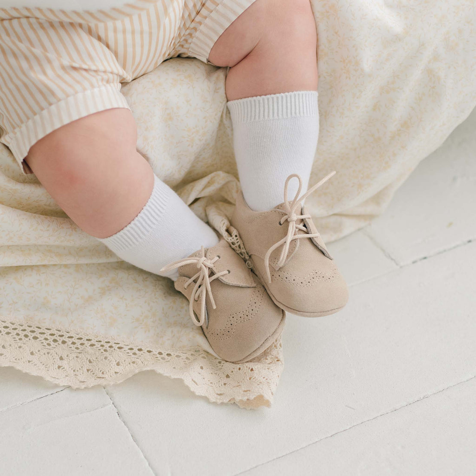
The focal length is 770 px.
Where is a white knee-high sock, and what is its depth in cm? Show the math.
Pixel: (161, 233)
Opposite edges: (114, 251), (199, 218)
Span in pixels = sqrt((199 - 114)^2 + (251 - 218)^2) = 91 px
True span ≈ 6.2 cm
Distance from the camera = focal length * true span / span in pixels = 770 * 6.2 / 91 = 52.5 cm
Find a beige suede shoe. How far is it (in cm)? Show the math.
Pixel: (291, 256)
Opposite edges: (241, 193), (326, 314)
Span in pixels = sqrt((326 - 241)^2 + (314 - 193)^2) = 148 px
True span ≈ 10.1 cm
Distance from the camera = focal length * true span / span in pixels = 770 * 10.1 / 148 = 52.5 cm
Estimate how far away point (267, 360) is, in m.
0.526
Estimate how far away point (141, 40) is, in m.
0.495
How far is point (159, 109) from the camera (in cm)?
53.3
